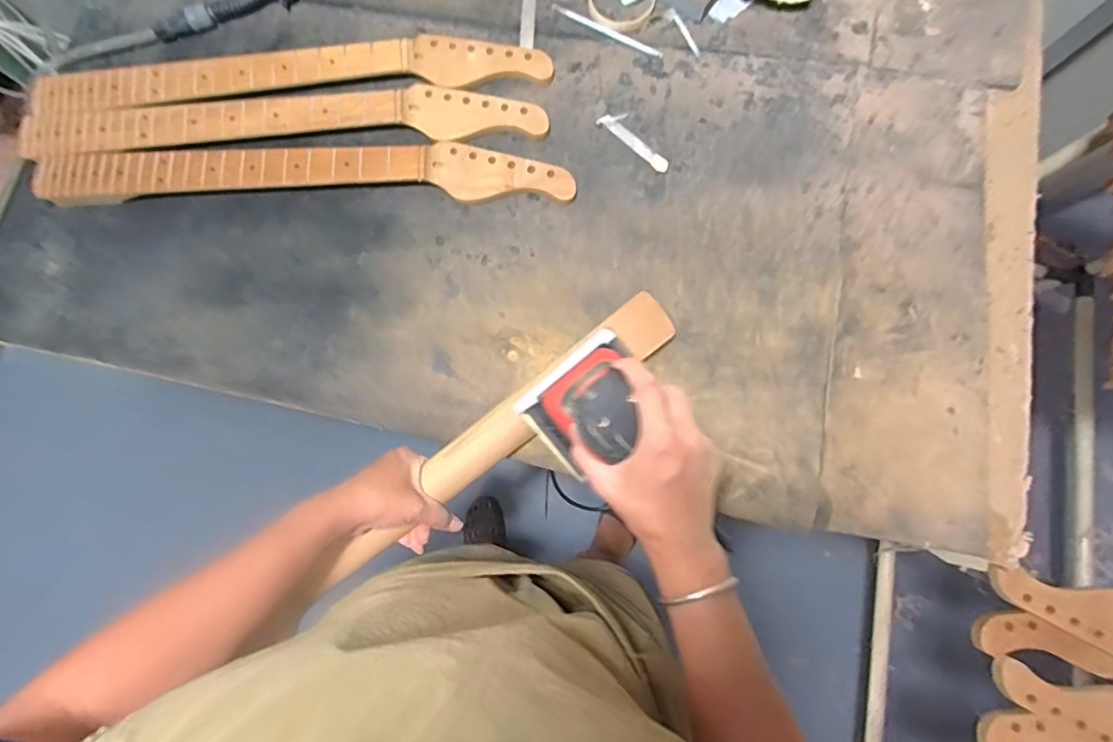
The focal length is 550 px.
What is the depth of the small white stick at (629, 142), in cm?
67.2
